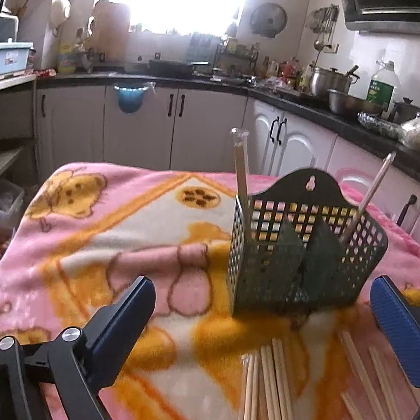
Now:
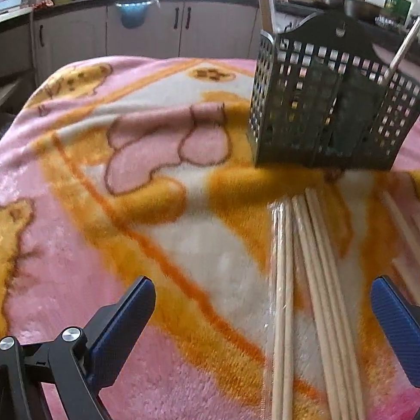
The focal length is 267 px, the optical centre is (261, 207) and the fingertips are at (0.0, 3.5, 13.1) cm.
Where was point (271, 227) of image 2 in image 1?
[242, 374]
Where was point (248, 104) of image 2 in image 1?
[228, 249]
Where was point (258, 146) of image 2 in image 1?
[234, 301]
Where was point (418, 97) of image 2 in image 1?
[380, 242]
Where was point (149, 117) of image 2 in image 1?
[141, 260]
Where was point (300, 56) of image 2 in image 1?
[272, 213]
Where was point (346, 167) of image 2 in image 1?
[312, 309]
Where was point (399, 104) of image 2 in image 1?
[364, 245]
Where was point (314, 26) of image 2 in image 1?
[285, 185]
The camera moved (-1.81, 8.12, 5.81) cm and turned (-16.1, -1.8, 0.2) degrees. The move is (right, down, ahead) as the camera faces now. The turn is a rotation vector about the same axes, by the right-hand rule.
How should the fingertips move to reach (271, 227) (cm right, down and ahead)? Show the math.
Same point in image 1: (242, 374)
Lens distortion: too large to triangulate
Depth by eye ≈ 20.5 cm
Right of the camera = (x - centre x) * depth / focal length = (271 - 261) * 20.5 / 267 = 0.8 cm
Down from the camera = (y - centre y) * depth / focal length = (227 - 207) * 20.5 / 267 = 1.5 cm
From the fingertips = (right, down, depth) - fingertips = (0.8, 1.5, 20.5) - (0.0, 3.5, 13.1) = (0.8, -2.0, 7.4) cm
If I closed now, would that point be between the fingertips? no
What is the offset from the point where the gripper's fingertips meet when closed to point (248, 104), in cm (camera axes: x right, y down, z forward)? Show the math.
Same point in image 1: (228, 249)
Lens distortion: too large to triangulate
Depth by eye ≈ 33.2 cm
Right of the camera ≈ -1.7 cm
Down from the camera ≈ -13.7 cm
From the fingertips = (right, down, depth) - fingertips = (-1.7, -13.7, 33.2) - (0.0, 3.5, 13.1) = (-1.7, -17.2, 20.1) cm
If I closed now, would that point be between the fingertips? no
